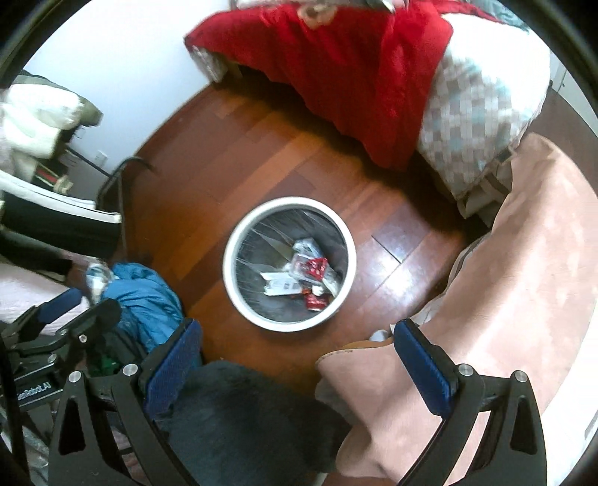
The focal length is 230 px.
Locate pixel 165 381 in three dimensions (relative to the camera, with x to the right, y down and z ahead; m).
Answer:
(-0.050, 0.049, 0.068)

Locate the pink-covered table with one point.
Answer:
(531,284)

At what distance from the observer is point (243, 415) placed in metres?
0.200

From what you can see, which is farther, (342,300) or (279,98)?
(279,98)

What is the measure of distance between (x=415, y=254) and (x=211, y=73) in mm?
1416

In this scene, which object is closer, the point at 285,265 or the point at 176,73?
the point at 285,265

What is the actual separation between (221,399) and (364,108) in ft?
2.157

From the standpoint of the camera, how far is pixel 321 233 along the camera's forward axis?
0.489 meters

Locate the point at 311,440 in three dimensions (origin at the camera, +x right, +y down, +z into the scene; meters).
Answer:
(0.019, 0.244, 0.231)

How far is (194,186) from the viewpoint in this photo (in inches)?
35.07

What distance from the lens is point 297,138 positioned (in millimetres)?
810

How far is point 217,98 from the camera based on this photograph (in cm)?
107.9

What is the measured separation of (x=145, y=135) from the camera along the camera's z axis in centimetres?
106.4

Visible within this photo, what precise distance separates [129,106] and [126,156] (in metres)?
0.333

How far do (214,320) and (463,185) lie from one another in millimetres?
789

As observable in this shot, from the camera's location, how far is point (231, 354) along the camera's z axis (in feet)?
2.128

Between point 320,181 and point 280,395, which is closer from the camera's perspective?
point 280,395

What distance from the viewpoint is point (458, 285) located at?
0.868ft
